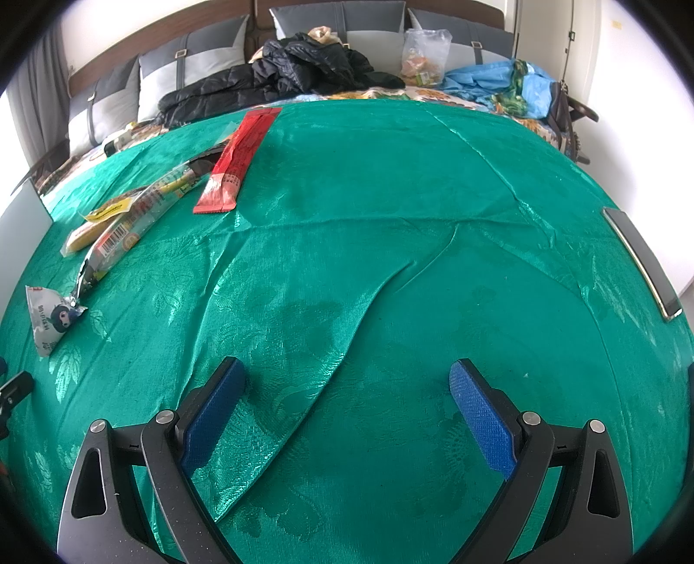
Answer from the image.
* **the surface at 435,233 range from camera:** 16.7 cm.
* **the surface at 159,95 range from camera:** 73.2 cm.
* **the surface at 181,416 range from camera:** 6.7 cm.
